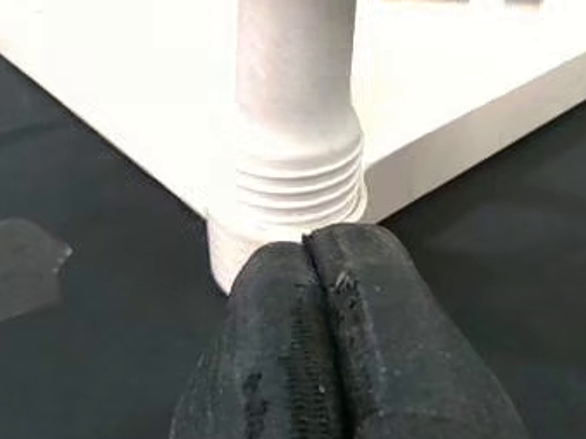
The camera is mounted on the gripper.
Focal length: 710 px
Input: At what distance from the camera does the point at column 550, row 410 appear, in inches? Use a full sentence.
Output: Measured from the camera, the point at column 550, row 410 is 8.0 inches away.
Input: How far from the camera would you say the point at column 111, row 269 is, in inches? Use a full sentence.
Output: The estimated depth of the point at column 111, row 269 from the camera is 9.5 inches.
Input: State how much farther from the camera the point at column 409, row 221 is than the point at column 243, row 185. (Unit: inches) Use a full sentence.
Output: Seen from the camera, the point at column 409, row 221 lies further off than the point at column 243, row 185 by about 2.7 inches.
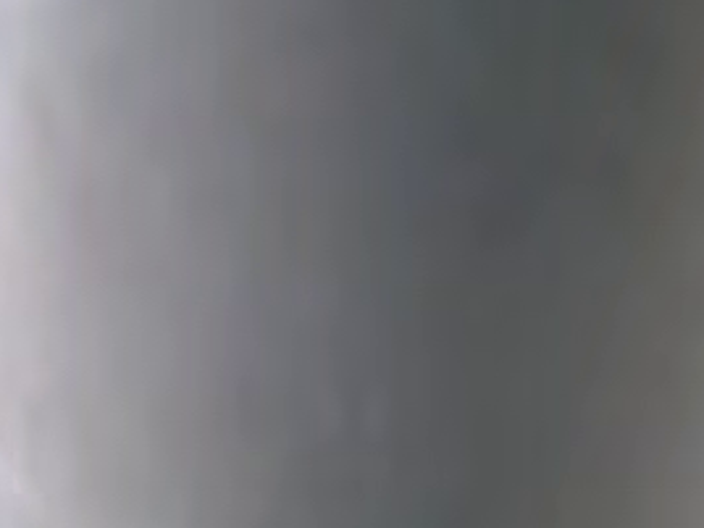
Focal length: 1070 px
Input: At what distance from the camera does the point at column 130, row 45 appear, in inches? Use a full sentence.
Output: Measured from the camera, the point at column 130, row 45 is 1.9 inches away.
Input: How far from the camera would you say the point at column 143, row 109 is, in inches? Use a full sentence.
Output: The estimated depth of the point at column 143, row 109 from the camera is 2.0 inches.
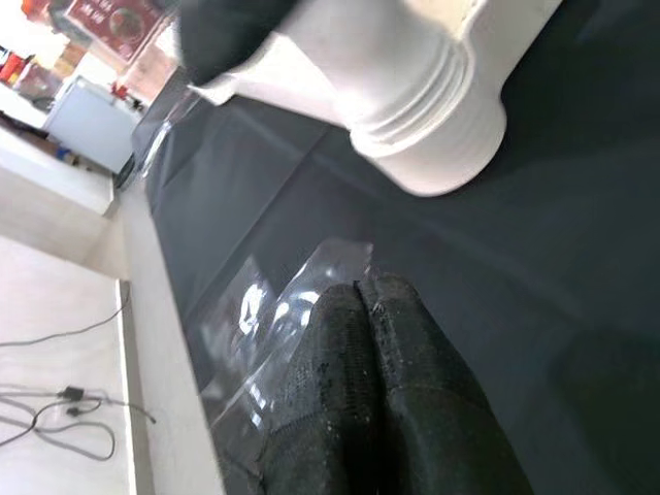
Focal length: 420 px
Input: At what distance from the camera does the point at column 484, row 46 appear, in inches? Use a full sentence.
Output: Measured from the camera, the point at column 484, row 46 is 6.0 inches away.
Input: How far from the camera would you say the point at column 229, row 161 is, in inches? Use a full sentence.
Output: The estimated depth of the point at column 229, row 161 from the camera is 13.4 inches.
